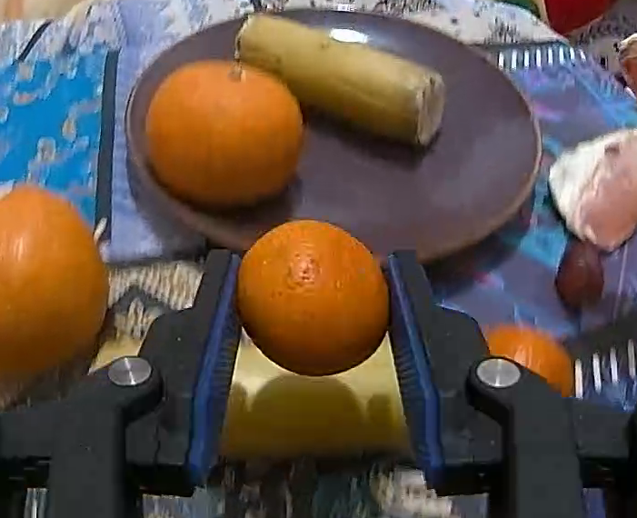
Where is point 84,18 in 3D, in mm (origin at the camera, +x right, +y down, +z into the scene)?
(-197, -190, 401)

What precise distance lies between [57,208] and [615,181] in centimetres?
23.8

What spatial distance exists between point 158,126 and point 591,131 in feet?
0.770

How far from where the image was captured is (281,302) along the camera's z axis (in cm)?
10.6

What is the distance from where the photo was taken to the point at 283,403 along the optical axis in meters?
0.151

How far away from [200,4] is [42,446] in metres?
0.419

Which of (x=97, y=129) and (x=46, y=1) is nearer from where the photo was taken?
(x=97, y=129)

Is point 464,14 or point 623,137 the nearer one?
point 623,137

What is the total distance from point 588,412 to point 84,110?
0.265m

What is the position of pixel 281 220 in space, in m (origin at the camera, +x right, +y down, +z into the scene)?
(-0.015, -0.015, 0.221)

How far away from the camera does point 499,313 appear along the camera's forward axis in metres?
0.208

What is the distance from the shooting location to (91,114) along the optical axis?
0.261 meters

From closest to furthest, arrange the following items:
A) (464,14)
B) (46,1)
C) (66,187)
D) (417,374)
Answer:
(417,374)
(66,187)
(464,14)
(46,1)

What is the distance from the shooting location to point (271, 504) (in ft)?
0.523

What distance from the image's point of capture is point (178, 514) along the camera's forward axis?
0.154 meters

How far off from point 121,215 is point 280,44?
0.114 m

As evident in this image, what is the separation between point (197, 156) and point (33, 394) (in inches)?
4.13

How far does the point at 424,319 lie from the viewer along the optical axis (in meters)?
0.099

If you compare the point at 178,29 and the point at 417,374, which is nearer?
the point at 417,374

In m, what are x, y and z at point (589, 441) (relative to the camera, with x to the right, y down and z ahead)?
(0.038, 0.028, 0.070)

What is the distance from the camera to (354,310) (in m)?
0.107

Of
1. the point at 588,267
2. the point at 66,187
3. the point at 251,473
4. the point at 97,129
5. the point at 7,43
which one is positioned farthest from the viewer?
the point at 7,43

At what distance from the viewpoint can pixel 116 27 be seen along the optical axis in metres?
0.400
